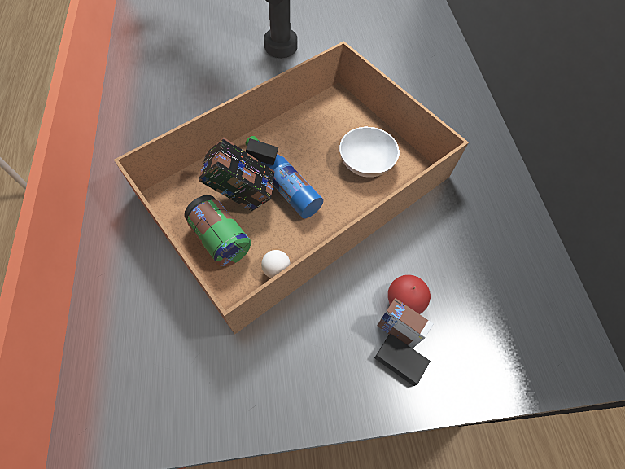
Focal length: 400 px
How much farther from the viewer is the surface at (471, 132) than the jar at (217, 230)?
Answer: About 0.248 meters
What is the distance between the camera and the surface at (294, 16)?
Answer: About 1.202 meters
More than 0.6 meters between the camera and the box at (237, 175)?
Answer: Yes
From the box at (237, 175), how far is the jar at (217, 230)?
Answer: About 0.113 meters
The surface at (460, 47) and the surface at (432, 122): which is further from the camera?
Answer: The surface at (460, 47)
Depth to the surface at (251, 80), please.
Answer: About 1.069 meters
